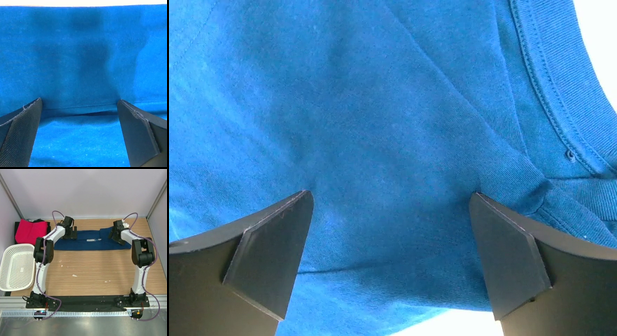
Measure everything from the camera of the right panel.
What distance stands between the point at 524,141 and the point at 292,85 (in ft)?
0.41

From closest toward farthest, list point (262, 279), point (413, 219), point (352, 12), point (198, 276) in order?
point (198, 276)
point (262, 279)
point (352, 12)
point (413, 219)

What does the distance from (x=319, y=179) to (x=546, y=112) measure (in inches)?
4.86

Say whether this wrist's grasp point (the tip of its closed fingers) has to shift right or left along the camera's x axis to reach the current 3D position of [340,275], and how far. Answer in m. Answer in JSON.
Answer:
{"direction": "left", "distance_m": 0.029}

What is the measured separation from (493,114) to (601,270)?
3.70 inches

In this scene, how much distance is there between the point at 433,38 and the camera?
133 millimetres

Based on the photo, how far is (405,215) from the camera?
153 millimetres

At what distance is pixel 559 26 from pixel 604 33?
23mm

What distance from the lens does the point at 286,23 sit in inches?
5.39

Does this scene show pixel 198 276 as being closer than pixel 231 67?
Yes

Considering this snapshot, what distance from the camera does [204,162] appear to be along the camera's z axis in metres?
0.16

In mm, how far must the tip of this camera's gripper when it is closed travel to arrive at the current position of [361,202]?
16

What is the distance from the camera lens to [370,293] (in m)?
0.16

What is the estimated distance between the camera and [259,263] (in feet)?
0.31

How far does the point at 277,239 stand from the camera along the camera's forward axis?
108 millimetres

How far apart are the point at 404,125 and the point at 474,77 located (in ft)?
0.14

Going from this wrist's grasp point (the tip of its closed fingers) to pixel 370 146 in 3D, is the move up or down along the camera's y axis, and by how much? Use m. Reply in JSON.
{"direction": "up", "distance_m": 0.029}

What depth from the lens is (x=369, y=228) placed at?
156 mm

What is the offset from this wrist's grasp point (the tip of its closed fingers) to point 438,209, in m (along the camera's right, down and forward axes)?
(0.027, 0.005, 0.001)

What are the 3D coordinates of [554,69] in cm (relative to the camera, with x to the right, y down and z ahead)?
(7.5, -4.6, 12.7)

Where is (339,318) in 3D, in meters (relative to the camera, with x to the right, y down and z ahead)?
(-0.036, 0.099, 0.178)

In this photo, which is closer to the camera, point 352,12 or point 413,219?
point 352,12

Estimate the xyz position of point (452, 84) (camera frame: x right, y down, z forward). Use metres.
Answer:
(0.029, -0.041, 0.136)

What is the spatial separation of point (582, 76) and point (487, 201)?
0.07m

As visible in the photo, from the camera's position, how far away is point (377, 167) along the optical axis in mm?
148

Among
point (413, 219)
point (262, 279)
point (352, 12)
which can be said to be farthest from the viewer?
point (413, 219)

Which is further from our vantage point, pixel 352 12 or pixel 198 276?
pixel 352 12
